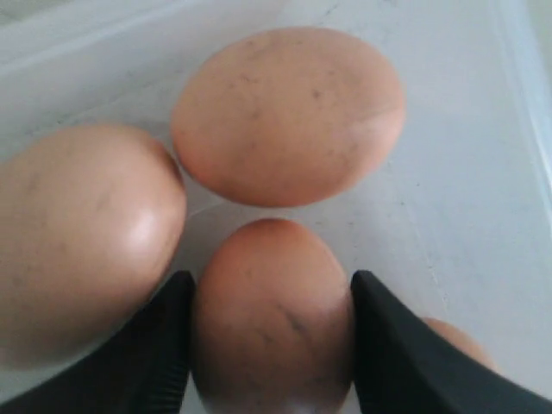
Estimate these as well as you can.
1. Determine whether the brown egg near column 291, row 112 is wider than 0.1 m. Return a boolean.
false
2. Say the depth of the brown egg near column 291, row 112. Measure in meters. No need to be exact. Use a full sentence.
The distance between the camera and the brown egg near column 291, row 112 comes out to 0.08 m.
